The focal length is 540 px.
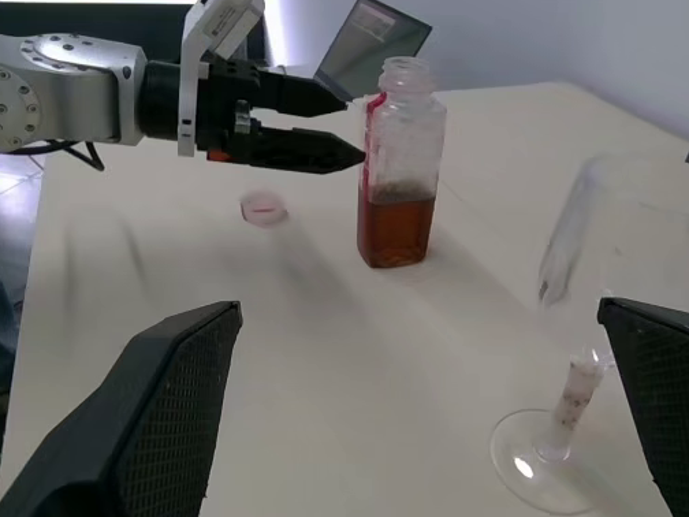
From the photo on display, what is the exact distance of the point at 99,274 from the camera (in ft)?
1.362

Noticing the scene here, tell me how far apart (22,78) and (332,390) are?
25.3cm

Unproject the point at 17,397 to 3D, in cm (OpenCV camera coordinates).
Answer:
(-19.3, 8.2, 32.4)

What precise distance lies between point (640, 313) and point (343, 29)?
1.163 meters

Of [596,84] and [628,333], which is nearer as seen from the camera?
[628,333]

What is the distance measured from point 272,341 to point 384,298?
0.090 meters

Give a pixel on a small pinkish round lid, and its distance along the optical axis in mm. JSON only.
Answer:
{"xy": [263, 207], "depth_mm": 496}

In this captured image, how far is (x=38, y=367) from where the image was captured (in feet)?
1.121

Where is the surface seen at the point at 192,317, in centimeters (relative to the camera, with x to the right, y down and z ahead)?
(-2.5, 1.0, 8.9)

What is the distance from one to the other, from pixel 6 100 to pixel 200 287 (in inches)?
6.58

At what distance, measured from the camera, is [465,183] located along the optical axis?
0.543 meters

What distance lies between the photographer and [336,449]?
0.295m

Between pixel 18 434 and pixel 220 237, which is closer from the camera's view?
pixel 18 434

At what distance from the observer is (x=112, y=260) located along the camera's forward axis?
1.406 feet

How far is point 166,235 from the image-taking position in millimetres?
457

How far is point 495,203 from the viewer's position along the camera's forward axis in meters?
0.514

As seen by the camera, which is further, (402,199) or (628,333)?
(402,199)

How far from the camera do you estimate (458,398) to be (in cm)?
32.5
